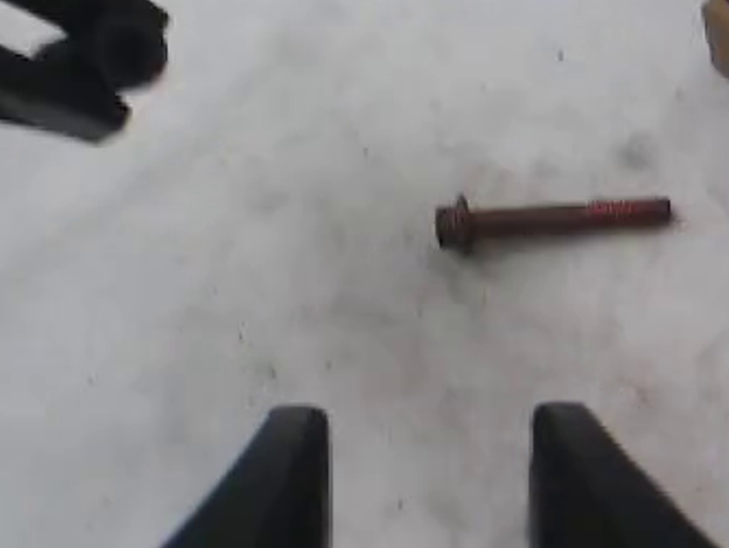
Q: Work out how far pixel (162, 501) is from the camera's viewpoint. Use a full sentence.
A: Pixel (162, 501) has a depth from the camera of 13.6 inches.
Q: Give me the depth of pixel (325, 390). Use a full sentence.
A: Pixel (325, 390) sits 13.5 inches from the camera.
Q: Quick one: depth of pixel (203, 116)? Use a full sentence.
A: From the lens, pixel (203, 116) is about 15.6 inches away.
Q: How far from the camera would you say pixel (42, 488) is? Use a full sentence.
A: From where the picture was taken, pixel (42, 488) is about 14.2 inches away.
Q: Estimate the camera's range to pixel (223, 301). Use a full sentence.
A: The depth of pixel (223, 301) is 14.4 inches.
